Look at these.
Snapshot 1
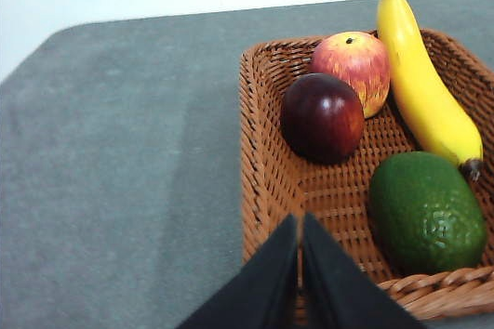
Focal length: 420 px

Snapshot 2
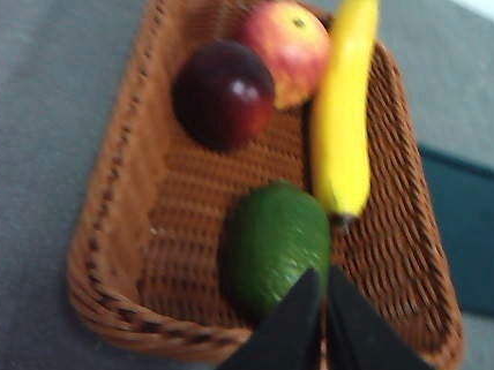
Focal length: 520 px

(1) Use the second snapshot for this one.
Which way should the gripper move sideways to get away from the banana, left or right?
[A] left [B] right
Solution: A
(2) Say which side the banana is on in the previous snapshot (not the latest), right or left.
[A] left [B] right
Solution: B
